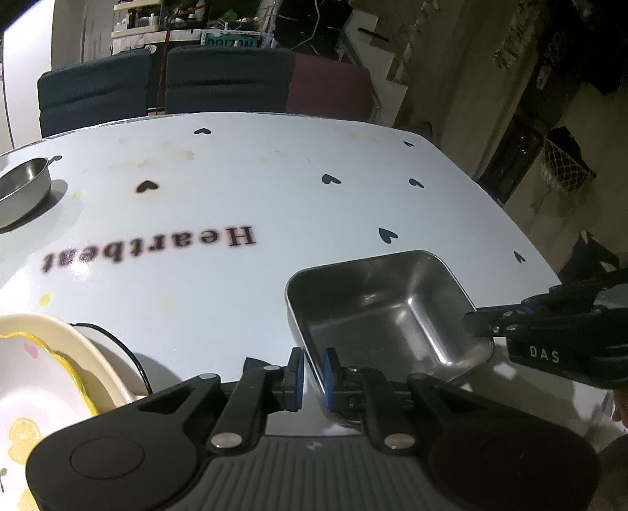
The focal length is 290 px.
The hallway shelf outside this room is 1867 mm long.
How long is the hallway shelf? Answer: The hallway shelf is 1867 mm long.
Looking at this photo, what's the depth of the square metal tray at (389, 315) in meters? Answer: approx. 0.25 m
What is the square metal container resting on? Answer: A white table with dark hearts
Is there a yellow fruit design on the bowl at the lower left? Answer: Yes, the bowl has a yellow fruit design on it.
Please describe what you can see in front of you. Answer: A black gripper is held over a white table printted with hearts and the word 'Heartbeat', with a square metal container in front of it, bowls on the left and chairs behind.
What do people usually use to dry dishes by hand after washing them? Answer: A dish towel
